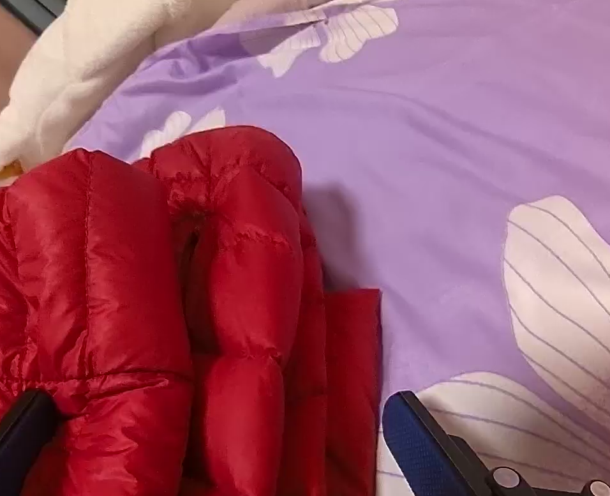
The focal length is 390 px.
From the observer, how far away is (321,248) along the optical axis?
7.96 inches

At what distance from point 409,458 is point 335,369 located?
45 millimetres

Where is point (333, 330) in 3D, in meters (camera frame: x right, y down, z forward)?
(0.011, 0.030, 0.144)

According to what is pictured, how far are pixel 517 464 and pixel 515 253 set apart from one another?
0.257ft

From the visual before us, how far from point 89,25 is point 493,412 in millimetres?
644

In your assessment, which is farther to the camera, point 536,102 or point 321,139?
point 321,139

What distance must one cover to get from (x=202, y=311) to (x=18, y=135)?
683 millimetres

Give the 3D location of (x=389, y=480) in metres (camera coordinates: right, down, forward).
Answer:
(0.031, 0.074, 0.112)

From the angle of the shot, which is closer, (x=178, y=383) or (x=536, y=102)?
(x=178, y=383)

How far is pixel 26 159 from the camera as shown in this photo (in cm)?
60.2

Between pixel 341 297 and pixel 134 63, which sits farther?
pixel 134 63

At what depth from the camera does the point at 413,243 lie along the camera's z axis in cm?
17.3

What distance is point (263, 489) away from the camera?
3.25 inches

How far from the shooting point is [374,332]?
5.78 inches

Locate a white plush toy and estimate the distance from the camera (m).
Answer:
(111,43), 0.456 m

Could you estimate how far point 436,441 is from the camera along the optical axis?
8.5cm

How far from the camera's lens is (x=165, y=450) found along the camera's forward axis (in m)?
0.080

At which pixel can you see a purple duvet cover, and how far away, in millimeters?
(513,113), 182 millimeters

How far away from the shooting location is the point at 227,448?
87mm
